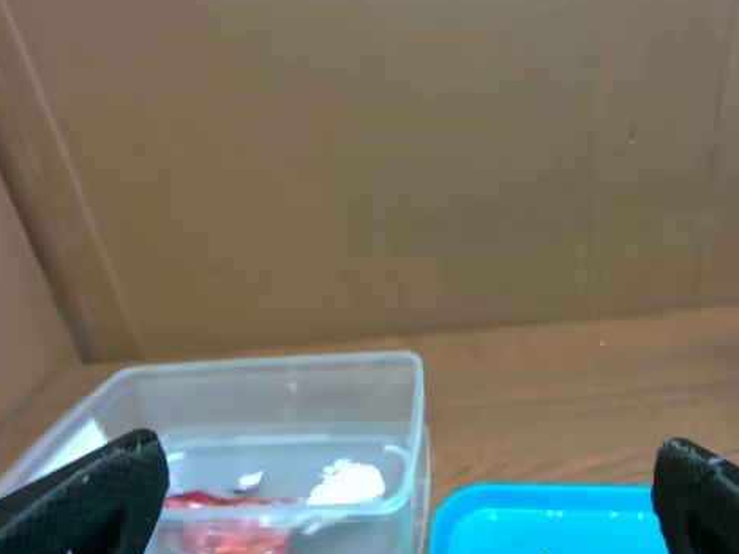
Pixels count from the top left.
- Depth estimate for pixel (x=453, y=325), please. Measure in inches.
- 28.2 in or so.
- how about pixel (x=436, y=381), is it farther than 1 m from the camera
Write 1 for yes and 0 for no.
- 0
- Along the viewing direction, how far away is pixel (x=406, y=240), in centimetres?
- It's roughly 67.0 cm from the lens.
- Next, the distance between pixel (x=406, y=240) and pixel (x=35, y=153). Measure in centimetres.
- Just about 48.4 cm.
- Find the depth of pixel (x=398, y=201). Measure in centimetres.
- Pixel (x=398, y=201) sits about 64.9 cm away.
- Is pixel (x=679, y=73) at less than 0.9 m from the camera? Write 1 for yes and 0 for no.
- 1
